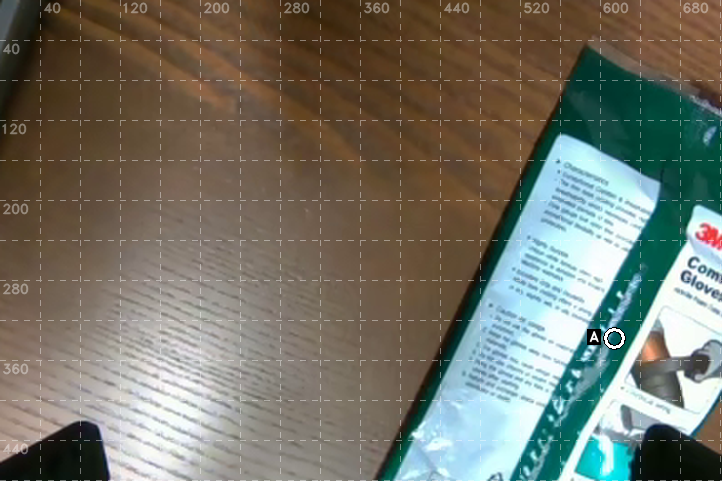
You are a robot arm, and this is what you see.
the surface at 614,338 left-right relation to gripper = right
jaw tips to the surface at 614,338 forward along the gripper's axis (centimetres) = 14.3
